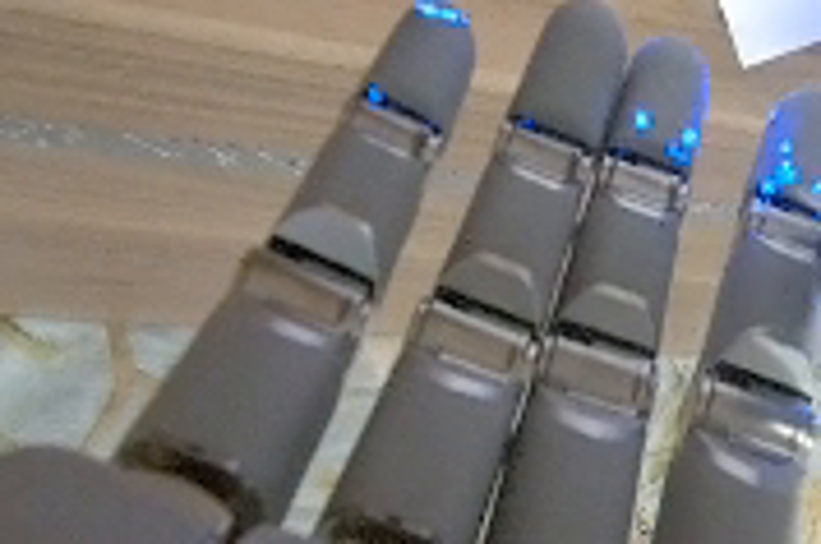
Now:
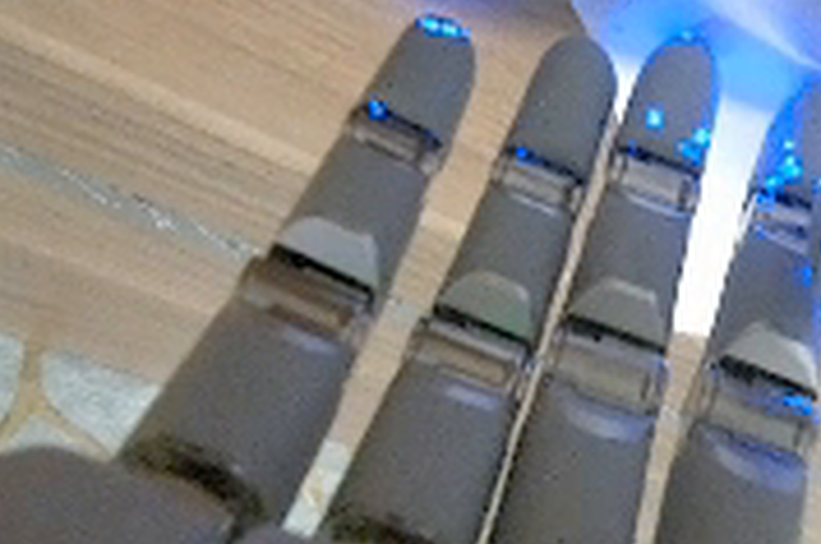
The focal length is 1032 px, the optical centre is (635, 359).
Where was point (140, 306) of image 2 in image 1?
[213, 254]
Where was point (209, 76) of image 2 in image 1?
out of view
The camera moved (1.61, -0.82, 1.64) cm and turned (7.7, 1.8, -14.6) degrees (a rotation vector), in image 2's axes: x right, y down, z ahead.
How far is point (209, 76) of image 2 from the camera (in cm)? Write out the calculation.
In image 1: out of view, so can't triangulate
Depth: about 22.2 cm
